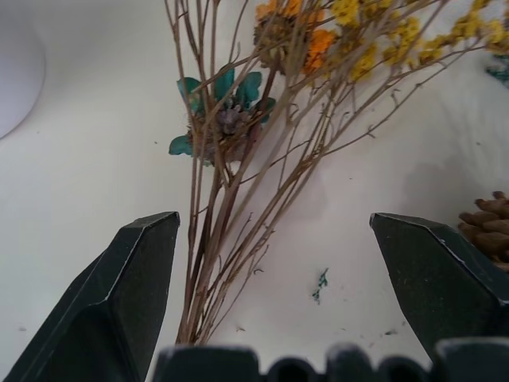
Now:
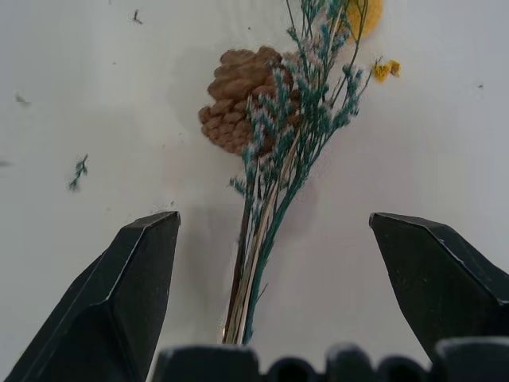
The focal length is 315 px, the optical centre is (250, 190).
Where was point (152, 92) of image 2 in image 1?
[373, 203]
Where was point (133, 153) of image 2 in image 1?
[357, 261]
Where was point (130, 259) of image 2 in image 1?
on the gripper
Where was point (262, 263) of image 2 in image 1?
moved
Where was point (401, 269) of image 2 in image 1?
on the gripper
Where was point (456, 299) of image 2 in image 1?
on the gripper
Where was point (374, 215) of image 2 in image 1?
on the gripper
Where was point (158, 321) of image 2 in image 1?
on the gripper
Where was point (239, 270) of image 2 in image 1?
on the gripper
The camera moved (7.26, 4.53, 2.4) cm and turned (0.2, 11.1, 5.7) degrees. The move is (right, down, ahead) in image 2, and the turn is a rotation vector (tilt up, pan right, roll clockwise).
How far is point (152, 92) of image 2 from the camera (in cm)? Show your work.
In image 1: (373, 203)
Lens distortion: small
With the camera's turn undone = (373, 203) rotated by (-0.2, -11.1, -5.7) degrees = (308, 195)
Parallax in x = 308 - 152 = 156 px
Pixels from centre = 308 - 250 = 58 px
Depth = (focal length * move right - pixels from centre * move ahead) / parallax = (315 * 7.26 - 58 * 2.4) / 156 = (2286.9 - 139.2) / 156 = 2147.7 / 156 = 13.8 cm
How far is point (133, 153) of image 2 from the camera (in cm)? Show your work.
In image 1: (357, 261)
Lens distortion: small
With the camera's turn undone = (357, 261) rotated by (-0.2, -11.1, -5.7) degrees = (299, 251)
Parallax in x = 299 - 133 = 166 px
Pixels from centre = 299 - 250 = 49 px
Depth = (focal length * move right - pixels from centre * move ahead) / parallax = (315 * 7.26 - 49 * 2.4) / 166 = (2286.9 - 117.6) / 166 = 2169.3 / 166 = 13.1 cm
